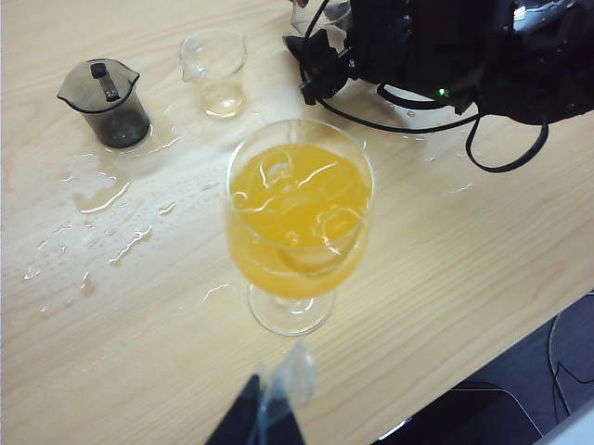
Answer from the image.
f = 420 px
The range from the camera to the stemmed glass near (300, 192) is 19.7 cm.
